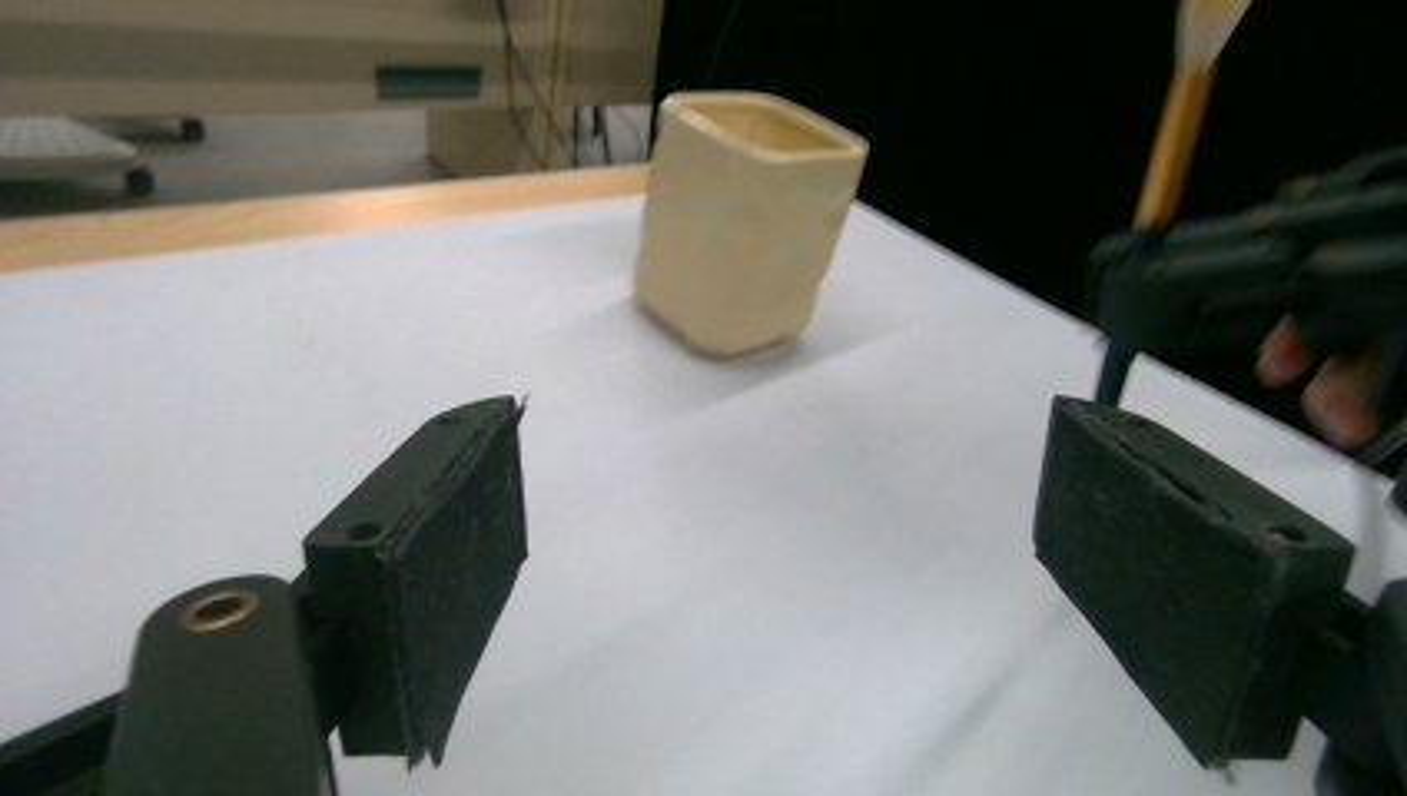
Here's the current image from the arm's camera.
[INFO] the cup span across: 95 millimetres
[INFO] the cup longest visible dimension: 142 millimetres
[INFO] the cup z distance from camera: 318 millimetres
